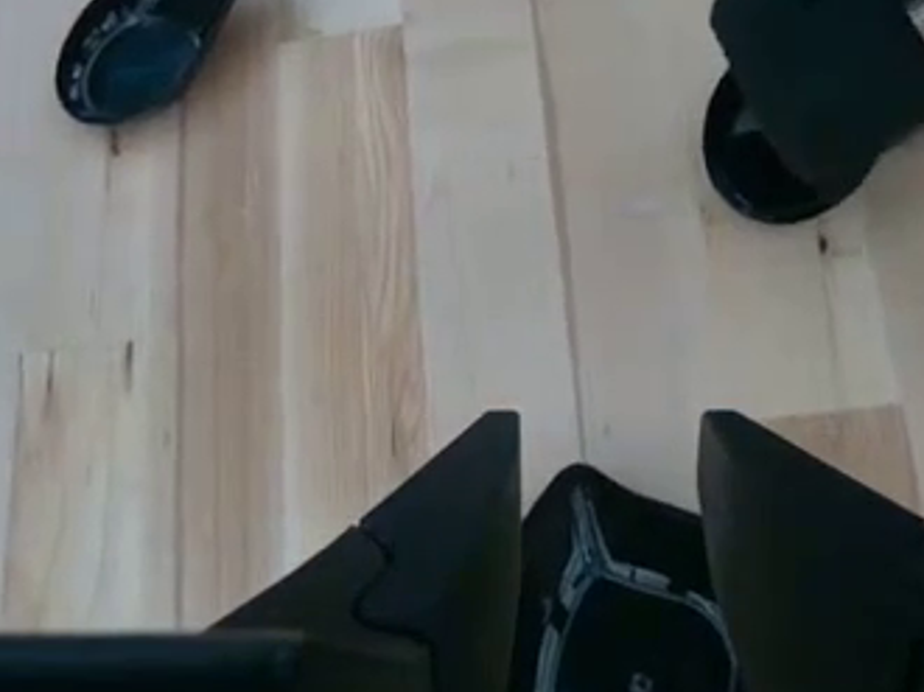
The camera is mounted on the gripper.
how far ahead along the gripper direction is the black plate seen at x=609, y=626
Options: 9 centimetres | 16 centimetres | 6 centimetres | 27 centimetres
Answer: 9 centimetres
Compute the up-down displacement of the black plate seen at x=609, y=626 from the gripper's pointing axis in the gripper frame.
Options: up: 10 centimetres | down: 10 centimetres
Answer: down: 10 centimetres
